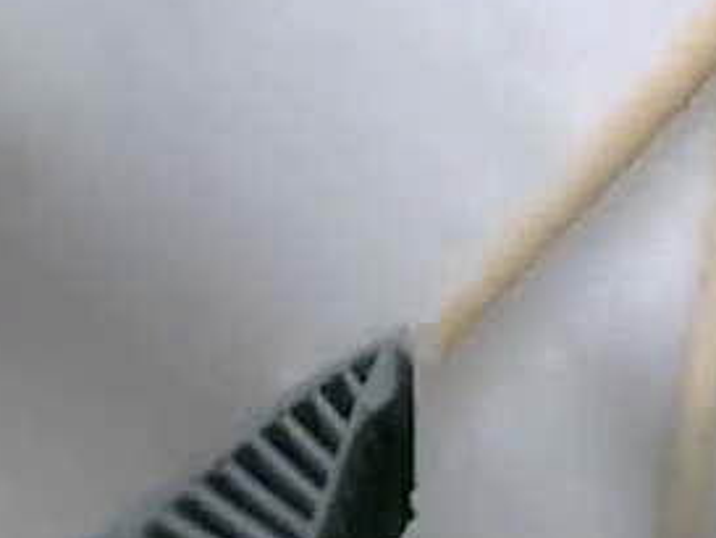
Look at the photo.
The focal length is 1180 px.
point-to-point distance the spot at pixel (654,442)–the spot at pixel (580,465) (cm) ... 1.0
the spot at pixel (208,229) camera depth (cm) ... 16.1
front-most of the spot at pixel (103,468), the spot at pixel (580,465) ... spot at pixel (580,465)
